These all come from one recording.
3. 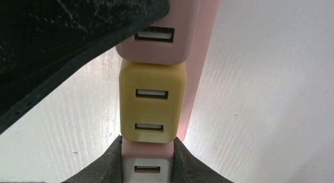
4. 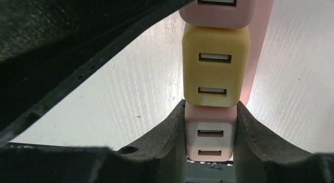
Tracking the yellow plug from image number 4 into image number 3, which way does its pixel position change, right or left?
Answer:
left
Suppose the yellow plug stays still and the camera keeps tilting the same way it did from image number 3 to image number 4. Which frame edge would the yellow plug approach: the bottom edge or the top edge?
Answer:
the top edge
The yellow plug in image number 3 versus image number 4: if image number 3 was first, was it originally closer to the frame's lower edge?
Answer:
yes
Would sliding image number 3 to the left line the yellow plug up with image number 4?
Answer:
no
